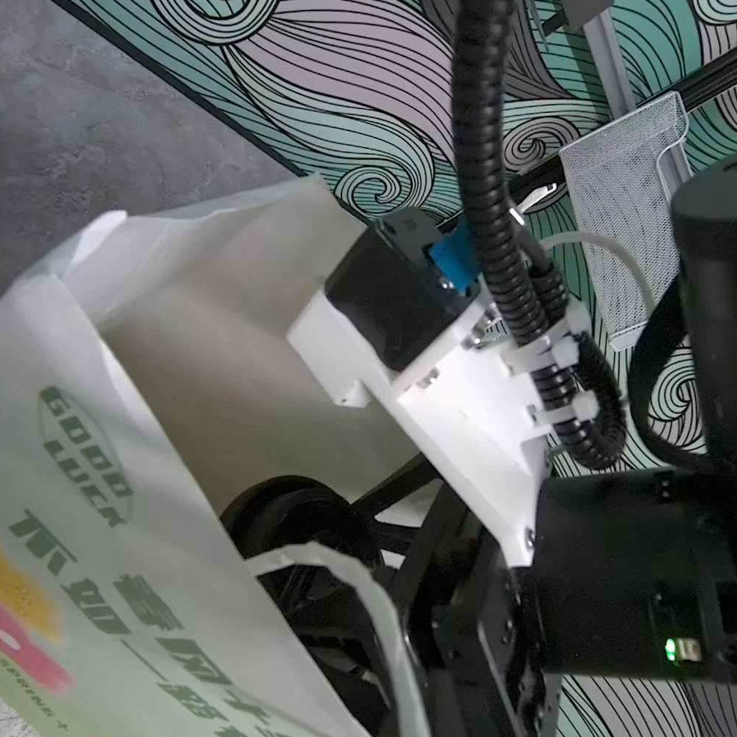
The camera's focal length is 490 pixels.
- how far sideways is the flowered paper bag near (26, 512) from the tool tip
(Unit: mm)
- Estimate: 103 mm left.
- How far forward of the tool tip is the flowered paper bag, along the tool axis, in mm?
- 46 mm or so.
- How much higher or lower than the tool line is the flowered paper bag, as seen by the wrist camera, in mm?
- 5 mm up.
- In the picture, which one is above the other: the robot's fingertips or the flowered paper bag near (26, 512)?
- In the picture, the flowered paper bag near (26, 512) is above the robot's fingertips.
